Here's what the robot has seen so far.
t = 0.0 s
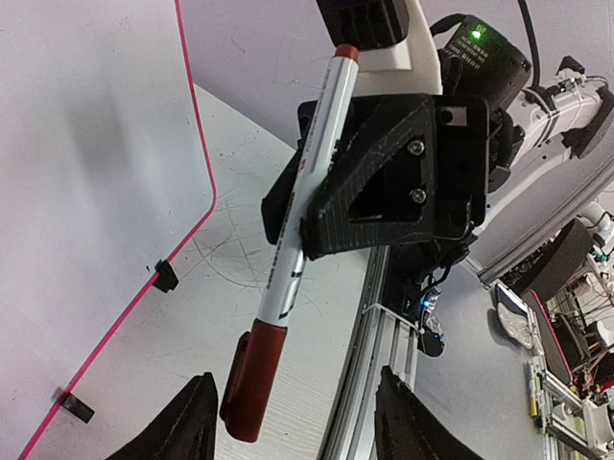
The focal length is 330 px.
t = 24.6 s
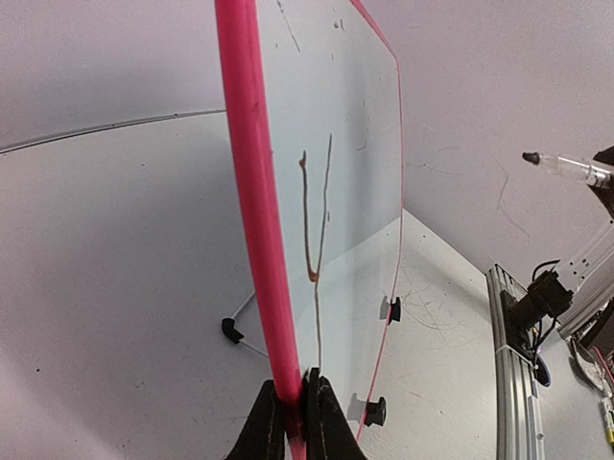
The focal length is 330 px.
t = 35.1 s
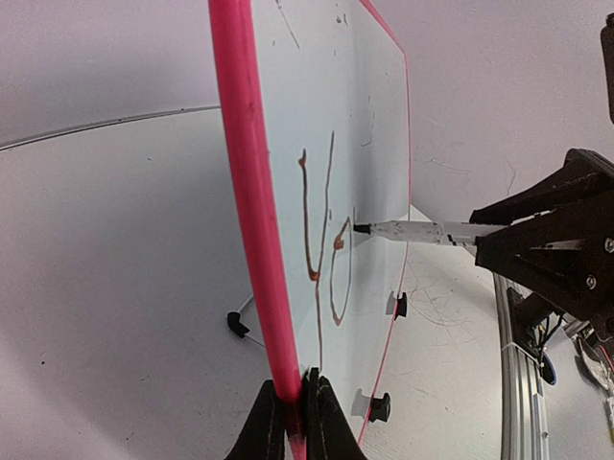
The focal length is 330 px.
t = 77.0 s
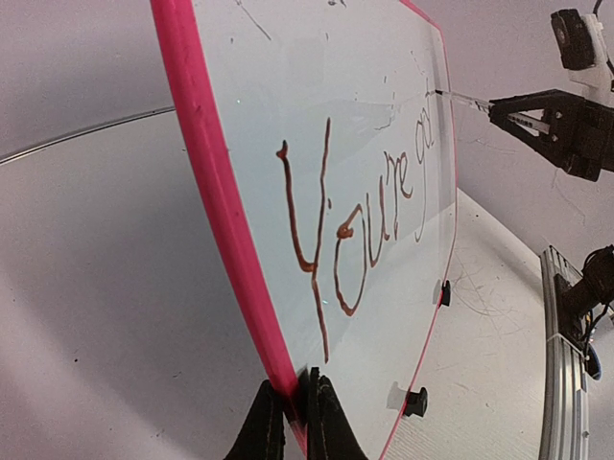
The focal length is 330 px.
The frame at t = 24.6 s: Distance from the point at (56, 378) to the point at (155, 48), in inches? 18.9
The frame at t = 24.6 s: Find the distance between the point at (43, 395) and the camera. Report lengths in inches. 6.1
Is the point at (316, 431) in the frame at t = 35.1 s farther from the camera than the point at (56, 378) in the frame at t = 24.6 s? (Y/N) N.
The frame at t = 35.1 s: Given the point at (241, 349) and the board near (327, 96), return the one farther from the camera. point at (241, 349)
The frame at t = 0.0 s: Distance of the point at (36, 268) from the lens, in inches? 6.5
